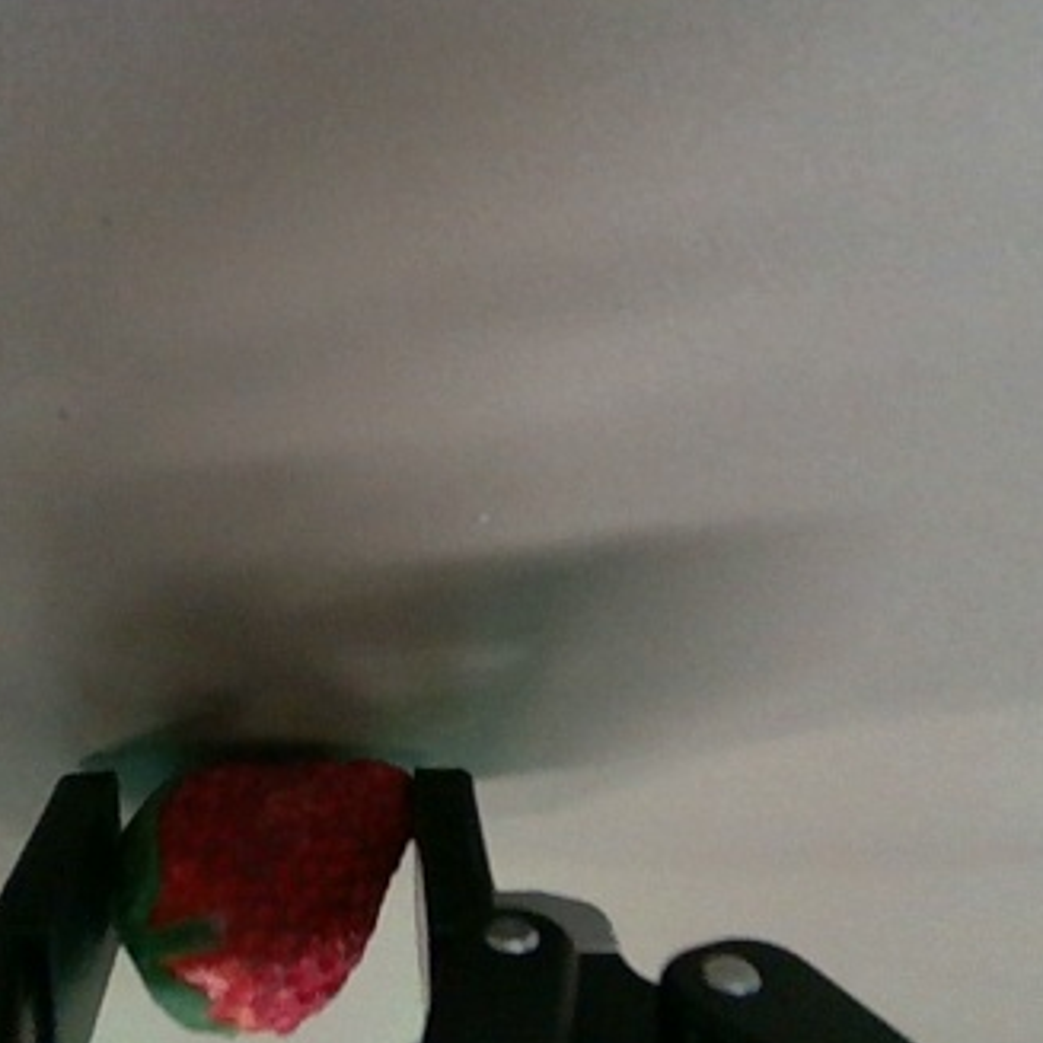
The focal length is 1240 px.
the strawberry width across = 29 mm
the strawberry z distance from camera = 135 mm
